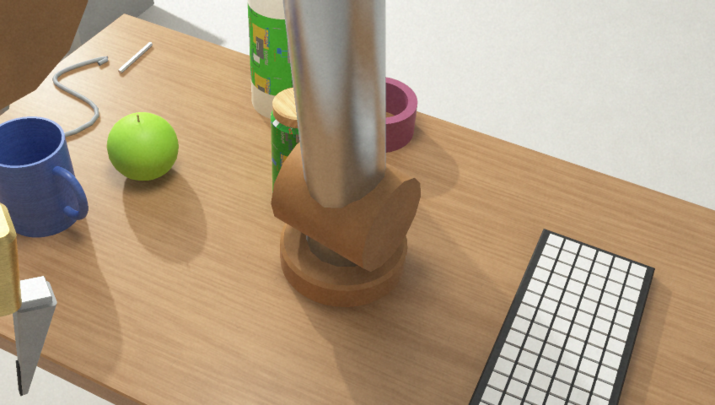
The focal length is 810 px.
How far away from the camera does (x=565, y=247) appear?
36.29 inches

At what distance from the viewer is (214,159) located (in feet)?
3.35

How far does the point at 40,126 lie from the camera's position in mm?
902

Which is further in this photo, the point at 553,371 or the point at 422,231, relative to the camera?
the point at 422,231

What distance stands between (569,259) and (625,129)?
1.37m

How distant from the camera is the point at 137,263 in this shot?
892mm

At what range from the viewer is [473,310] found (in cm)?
87.3

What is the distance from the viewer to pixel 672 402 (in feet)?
2.64

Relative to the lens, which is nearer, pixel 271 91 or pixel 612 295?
pixel 612 295

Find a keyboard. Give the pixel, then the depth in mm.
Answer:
(567,328), 841 mm

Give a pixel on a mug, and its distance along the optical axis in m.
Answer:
(41, 182), 0.861 m

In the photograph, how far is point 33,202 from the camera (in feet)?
2.87

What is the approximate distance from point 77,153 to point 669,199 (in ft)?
2.42

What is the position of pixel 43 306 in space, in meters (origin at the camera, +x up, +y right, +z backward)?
(-0.061, -0.185, -0.479)

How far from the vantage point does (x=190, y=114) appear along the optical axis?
1079 millimetres

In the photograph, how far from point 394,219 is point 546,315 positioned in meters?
0.19

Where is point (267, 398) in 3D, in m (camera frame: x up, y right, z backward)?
(-0.188, -0.086, -0.782)

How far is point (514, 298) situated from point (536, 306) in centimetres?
2.5

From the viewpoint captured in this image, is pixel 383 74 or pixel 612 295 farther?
pixel 612 295
